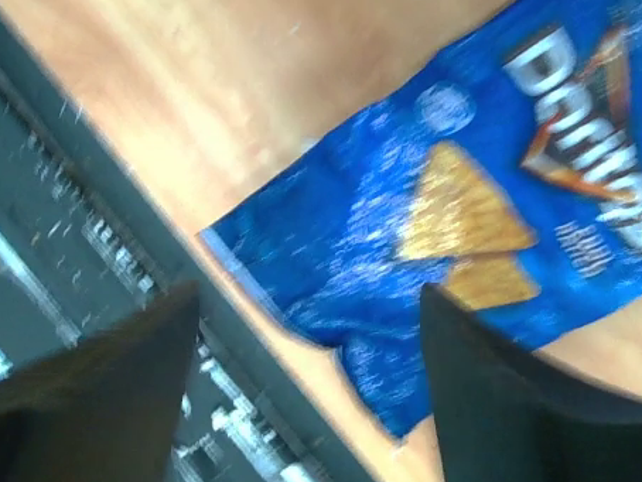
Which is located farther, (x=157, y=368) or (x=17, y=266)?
(x=17, y=266)

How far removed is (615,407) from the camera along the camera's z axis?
68 mm

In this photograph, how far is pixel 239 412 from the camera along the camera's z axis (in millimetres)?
366

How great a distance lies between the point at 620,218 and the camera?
313mm

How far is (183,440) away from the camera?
1.215ft

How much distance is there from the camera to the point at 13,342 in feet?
1.229

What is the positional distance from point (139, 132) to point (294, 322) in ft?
0.510

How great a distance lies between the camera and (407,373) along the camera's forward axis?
0.327 metres

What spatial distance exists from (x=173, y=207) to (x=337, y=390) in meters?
0.158

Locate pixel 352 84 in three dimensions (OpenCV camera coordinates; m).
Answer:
(0.019, -0.094, 0.326)

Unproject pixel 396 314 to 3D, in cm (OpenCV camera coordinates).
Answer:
(4.4, 4.2, 32.0)

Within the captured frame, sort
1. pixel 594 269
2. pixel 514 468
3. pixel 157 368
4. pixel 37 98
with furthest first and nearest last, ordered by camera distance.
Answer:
pixel 37 98
pixel 594 269
pixel 157 368
pixel 514 468

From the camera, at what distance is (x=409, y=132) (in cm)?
31.3

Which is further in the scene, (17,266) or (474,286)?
(17,266)

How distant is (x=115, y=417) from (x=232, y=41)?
0.922ft

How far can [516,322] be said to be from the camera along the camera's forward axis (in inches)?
12.66

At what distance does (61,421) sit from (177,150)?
287mm

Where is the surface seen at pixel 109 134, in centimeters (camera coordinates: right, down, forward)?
(-13.4, -6.7, 34.8)

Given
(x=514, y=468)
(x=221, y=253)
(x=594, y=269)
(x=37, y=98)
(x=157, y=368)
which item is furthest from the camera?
(x=37, y=98)

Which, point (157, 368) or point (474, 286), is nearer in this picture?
point (157, 368)

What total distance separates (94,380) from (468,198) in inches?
10.51

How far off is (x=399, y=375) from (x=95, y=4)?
29.3cm

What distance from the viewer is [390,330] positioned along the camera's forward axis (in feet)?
1.055
